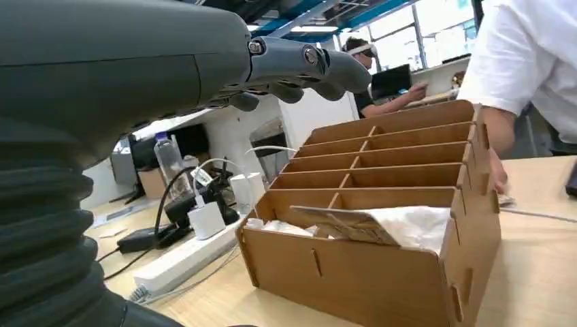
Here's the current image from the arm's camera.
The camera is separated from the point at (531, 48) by 44.8 cm.
